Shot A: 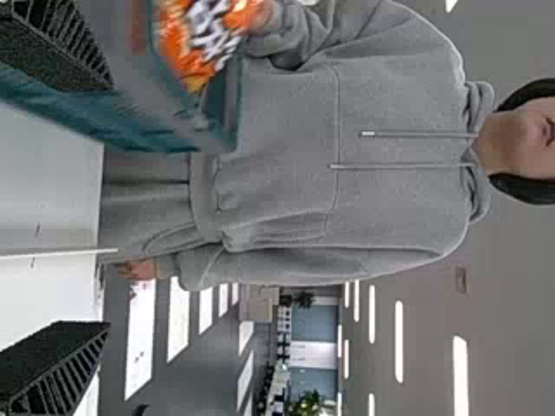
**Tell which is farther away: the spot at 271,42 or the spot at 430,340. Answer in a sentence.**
In this photo, of the spot at 271,42 and the spot at 430,340, the more distant one is the spot at 430,340.

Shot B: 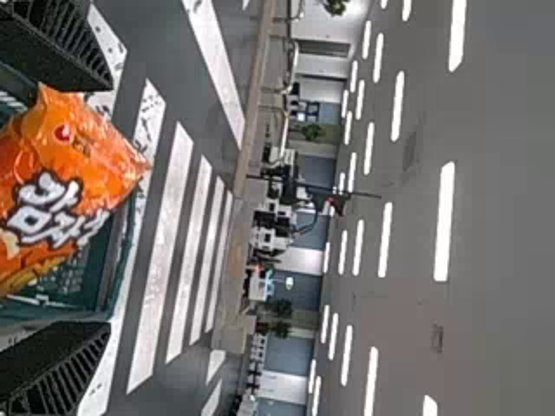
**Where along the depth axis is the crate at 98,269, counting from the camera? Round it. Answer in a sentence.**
Looking through the camera, the crate at 98,269 is about 41 cm away.

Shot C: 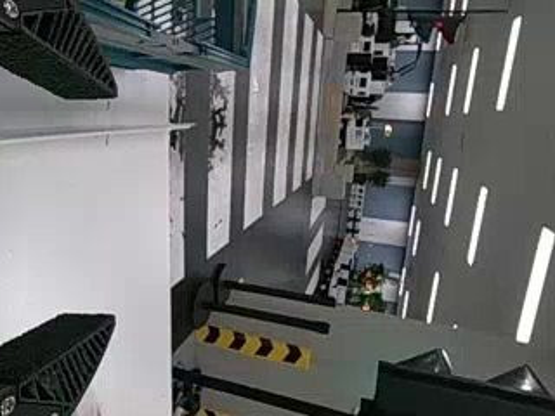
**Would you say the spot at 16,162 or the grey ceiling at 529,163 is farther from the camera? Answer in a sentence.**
When the spot at 16,162 and the grey ceiling at 529,163 are compared by camera distance, the farther is the grey ceiling at 529,163.

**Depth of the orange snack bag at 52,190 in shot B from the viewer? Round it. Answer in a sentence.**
The orange snack bag at 52,190 in shot B lies at roughly 27 cm from the camera.

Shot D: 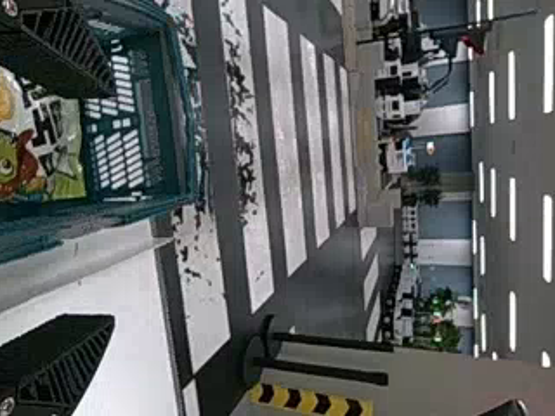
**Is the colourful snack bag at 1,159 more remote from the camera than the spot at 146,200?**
Nope

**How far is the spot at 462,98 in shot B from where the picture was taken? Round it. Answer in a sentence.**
The estimated depth of the spot at 462,98 in shot B from the camera is 412 cm.

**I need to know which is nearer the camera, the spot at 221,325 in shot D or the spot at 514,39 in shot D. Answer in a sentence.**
Of the spot at 221,325 in shot D and the spot at 514,39 in shot D, the one in front from the camera's view is the spot at 221,325 in shot D.

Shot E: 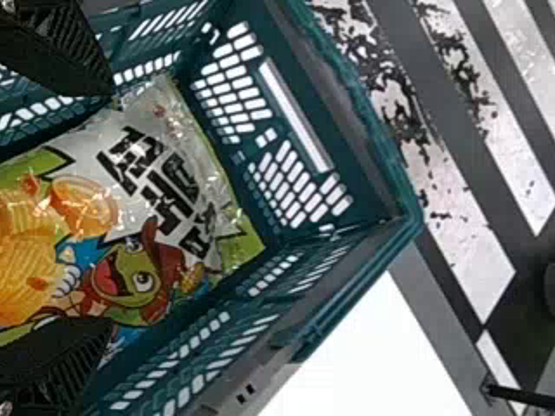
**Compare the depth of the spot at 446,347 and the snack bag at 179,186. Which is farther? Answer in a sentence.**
Depth comparison of the spot at 446,347 and the snack bag at 179,186: the farther is the spot at 446,347.

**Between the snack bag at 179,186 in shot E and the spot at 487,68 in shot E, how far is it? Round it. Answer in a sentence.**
The spot at 487,68 in shot E and the snack bag at 179,186 in shot E sit about 246 cm from each other.

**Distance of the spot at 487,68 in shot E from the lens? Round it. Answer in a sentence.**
Measured from the camera, the spot at 487,68 in shot E is 222 cm away.

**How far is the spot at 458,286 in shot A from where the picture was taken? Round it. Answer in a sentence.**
Relative to the camera, the spot at 458,286 in shot A sits at a depth of 388 cm.

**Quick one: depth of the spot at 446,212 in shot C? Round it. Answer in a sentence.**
Measured from the camera, the spot at 446,212 in shot C is 838 cm away.

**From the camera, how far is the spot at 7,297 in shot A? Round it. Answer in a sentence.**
Measured from the camera, the spot at 7,297 in shot A is 38 cm away.

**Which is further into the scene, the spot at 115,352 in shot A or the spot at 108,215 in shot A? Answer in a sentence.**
Of the spot at 115,352 in shot A and the spot at 108,215 in shot A, the one with the larger depth is the spot at 115,352 in shot A.

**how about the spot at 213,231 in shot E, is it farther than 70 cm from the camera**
Nope

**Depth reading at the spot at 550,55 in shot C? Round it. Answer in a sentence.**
Seen from the camera, the spot at 550,55 in shot C lies at a depth of 418 cm.

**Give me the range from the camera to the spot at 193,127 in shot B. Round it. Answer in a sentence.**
The spot at 193,127 in shot B has a depth from the camera of 364 cm.

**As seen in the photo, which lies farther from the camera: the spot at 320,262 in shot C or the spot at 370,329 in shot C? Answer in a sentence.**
For the spot at 320,262 in shot C versus the spot at 370,329 in shot C, the deeper object is the spot at 320,262 in shot C.

